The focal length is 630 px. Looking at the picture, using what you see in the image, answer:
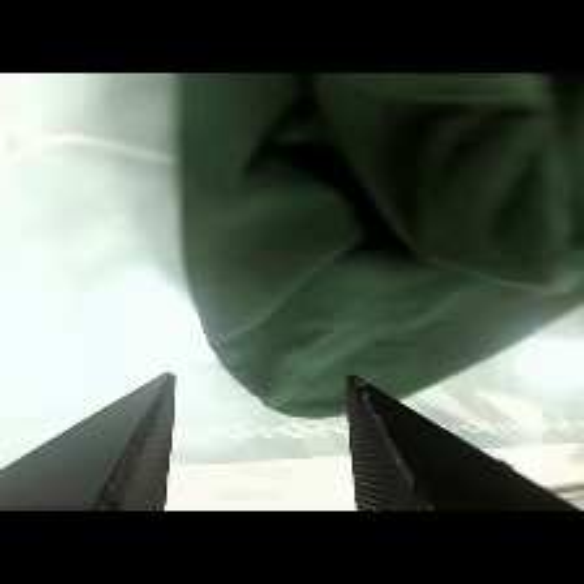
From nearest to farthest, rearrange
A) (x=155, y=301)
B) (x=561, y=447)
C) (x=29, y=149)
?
(x=29, y=149) < (x=155, y=301) < (x=561, y=447)

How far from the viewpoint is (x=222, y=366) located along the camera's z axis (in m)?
0.263

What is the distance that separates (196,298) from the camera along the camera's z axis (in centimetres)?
23.6

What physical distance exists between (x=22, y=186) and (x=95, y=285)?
42 millimetres

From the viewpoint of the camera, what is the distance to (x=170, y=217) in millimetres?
212

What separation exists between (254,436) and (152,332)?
90 mm

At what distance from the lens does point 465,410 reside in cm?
37.6

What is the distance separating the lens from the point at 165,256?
0.219 metres

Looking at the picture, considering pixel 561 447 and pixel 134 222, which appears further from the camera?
pixel 561 447

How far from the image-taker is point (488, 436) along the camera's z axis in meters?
0.408

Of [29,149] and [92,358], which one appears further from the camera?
[92,358]

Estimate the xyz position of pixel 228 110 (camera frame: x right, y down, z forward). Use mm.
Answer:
(-14, -60, 197)

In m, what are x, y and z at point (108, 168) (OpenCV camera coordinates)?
(-0.050, -0.041, 0.192)

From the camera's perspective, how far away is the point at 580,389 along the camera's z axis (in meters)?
0.432

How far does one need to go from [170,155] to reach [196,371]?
94 millimetres

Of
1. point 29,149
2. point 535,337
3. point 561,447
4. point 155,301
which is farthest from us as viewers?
point 561,447

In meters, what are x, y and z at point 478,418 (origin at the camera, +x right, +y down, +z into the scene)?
(0.128, 0.072, 0.389)

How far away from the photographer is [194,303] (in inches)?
9.33

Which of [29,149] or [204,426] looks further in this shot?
[204,426]

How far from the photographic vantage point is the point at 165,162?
200mm

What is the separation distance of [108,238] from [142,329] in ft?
0.134

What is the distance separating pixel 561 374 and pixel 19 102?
1.193ft

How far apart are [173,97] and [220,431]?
0.153 meters
